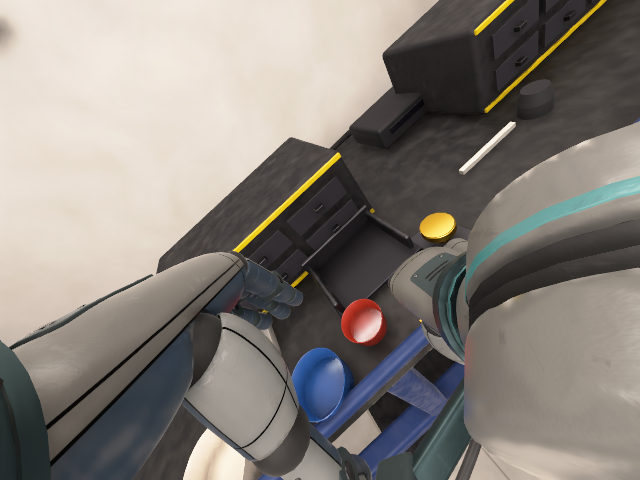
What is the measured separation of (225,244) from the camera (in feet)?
1.91

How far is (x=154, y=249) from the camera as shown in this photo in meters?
1.42

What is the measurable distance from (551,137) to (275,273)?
0.70 meters

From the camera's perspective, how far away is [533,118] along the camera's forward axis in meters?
0.59

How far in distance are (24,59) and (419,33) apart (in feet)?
4.74

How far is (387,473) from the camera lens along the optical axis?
0.09 metres

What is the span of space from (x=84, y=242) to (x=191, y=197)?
572mm

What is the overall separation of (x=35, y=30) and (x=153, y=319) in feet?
5.09

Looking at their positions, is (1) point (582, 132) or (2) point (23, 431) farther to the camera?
(1) point (582, 132)

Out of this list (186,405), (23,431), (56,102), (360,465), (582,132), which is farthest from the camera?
(56,102)

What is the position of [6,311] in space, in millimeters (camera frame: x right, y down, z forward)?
(-1629, 372, 1249)

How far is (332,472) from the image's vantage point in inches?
3.52

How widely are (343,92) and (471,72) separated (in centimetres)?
102.2

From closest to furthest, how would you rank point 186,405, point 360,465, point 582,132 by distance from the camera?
point 186,405 → point 360,465 → point 582,132

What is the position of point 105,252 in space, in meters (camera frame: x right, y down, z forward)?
(-1.178, 0.069, 1.320)

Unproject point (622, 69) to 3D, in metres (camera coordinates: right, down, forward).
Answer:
(0.673, -0.380, 0.535)

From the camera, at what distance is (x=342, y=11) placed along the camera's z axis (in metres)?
1.29

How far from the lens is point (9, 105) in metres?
0.95

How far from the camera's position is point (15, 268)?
1.19m

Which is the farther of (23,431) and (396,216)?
(396,216)

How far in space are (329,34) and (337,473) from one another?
67.75 inches

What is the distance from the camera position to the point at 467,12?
0.61 meters

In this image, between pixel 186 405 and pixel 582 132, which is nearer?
pixel 186 405
